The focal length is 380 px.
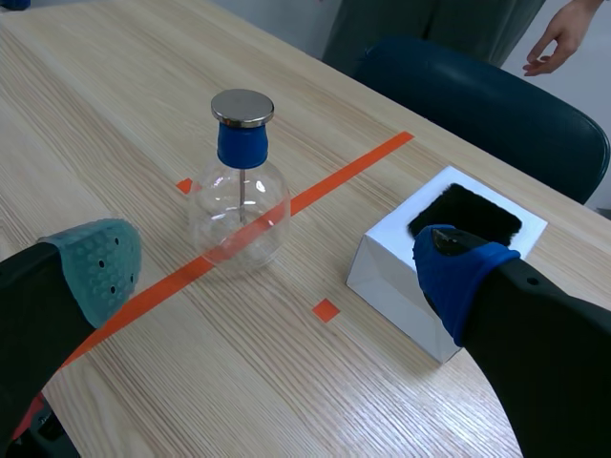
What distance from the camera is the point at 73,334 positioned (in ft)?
0.30

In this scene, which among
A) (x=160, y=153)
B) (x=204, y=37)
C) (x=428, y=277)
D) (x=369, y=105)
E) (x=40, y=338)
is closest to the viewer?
(x=40, y=338)

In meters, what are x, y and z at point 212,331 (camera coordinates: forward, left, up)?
(0.319, 0.085, -0.089)

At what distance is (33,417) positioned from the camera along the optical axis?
0.26 metres

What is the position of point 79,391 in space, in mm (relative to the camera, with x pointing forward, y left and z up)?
(272, 171, -122)

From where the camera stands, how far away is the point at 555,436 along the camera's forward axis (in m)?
0.07

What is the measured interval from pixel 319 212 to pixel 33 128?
370 mm

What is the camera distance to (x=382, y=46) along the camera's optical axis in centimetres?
66.4

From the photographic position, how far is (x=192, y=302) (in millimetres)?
333

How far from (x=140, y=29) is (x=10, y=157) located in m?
0.39

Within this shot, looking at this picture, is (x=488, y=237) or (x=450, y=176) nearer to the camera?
(x=488, y=237)

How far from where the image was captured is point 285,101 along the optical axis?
58.4 centimetres

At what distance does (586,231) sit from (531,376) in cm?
51.3

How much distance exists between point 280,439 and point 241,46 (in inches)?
25.82

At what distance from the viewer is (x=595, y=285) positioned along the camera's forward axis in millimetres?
419

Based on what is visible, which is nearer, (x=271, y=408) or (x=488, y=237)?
(x=271, y=408)

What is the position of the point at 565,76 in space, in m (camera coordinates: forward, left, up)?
(1.188, -0.819, 0.485)

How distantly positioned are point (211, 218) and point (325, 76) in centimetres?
44.6

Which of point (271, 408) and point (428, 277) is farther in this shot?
point (271, 408)

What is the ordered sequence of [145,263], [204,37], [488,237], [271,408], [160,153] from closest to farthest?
[271,408] < [488,237] < [145,263] < [160,153] < [204,37]

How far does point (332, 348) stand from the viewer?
32.4 cm

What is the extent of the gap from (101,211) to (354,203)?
0.28 meters

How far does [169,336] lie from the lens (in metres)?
0.31
